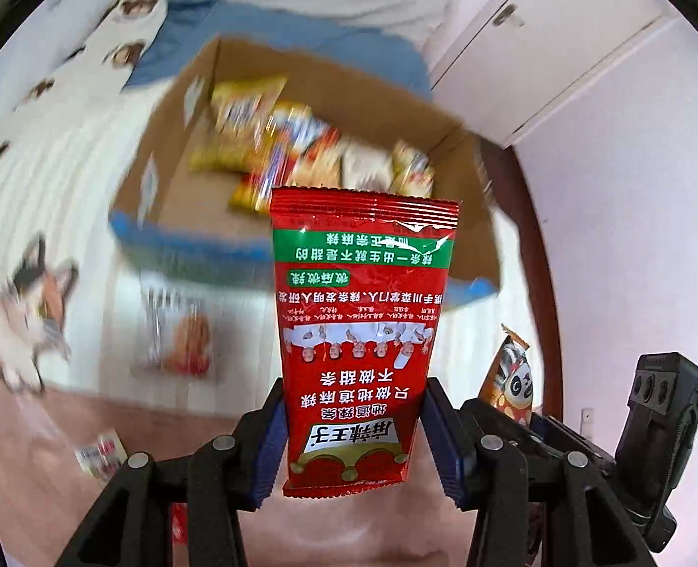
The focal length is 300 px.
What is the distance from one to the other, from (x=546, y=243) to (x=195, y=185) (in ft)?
7.61

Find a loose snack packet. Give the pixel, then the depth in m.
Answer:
[180,334], 0.251 m

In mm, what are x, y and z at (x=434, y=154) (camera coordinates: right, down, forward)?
(121, -187, 395)

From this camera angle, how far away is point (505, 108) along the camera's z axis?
1851 mm

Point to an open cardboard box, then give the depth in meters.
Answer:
(195, 132), 0.286 meters

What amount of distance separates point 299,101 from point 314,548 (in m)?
0.47

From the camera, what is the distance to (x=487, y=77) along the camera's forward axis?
1616mm

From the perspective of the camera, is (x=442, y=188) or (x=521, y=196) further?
(x=521, y=196)

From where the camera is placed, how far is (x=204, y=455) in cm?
6.3

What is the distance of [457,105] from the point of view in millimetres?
1925

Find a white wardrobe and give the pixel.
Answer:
(551, 43)

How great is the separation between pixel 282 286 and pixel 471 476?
0.07m

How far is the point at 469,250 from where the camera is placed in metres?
0.32

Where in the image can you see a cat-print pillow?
[12, 314]

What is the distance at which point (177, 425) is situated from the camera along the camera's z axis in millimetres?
235

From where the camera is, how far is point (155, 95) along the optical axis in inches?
11.76

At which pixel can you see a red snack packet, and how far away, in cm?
[361, 325], 9.3 cm

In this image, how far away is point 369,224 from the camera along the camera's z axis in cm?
8.6

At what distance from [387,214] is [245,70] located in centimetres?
31.6

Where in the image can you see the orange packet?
[511,379]

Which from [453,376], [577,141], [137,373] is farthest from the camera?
[577,141]

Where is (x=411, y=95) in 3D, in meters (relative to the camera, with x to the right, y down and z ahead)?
(0.073, -0.229, 0.309)

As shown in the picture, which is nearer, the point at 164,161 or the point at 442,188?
the point at 164,161
